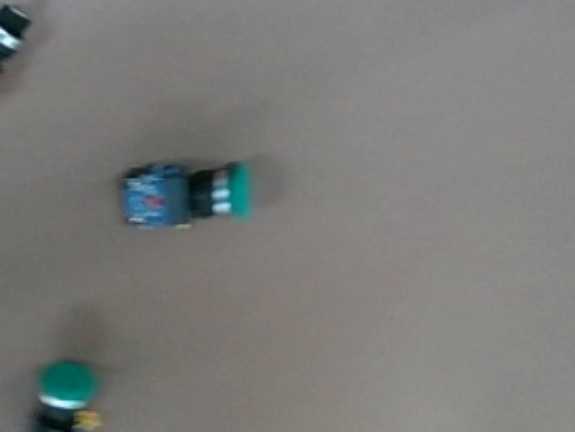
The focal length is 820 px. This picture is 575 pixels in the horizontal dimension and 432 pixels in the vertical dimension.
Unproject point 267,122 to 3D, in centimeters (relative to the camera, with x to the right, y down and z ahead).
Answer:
(-1.4, -6.1, 52.8)

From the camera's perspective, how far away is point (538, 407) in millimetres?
622

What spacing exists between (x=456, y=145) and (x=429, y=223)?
0.057 m

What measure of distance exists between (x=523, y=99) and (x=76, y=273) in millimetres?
322

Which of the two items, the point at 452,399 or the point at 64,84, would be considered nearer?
the point at 64,84

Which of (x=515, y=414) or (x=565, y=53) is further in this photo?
(x=515, y=414)

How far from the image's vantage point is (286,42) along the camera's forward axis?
510mm

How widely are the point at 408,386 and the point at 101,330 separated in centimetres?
22.7

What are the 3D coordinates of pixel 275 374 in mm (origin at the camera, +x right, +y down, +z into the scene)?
(-9, 115, 599)

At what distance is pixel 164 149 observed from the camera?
1.741 feet

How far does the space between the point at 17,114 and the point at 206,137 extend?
12.4 centimetres

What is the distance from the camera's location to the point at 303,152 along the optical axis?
537mm

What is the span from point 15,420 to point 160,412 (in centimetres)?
10.8

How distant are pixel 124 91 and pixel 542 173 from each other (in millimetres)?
282

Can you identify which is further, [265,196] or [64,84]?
[265,196]

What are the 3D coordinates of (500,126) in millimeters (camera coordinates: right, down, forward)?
(139, -59, 539)

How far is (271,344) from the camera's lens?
59.0cm

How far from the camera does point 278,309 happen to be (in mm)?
579

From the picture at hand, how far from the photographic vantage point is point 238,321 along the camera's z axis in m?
0.581

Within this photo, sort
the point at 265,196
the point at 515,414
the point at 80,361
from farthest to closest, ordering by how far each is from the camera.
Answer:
the point at 515,414
the point at 80,361
the point at 265,196

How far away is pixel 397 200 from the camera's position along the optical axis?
554mm

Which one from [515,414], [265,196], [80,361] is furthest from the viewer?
[515,414]

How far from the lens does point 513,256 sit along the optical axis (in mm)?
575
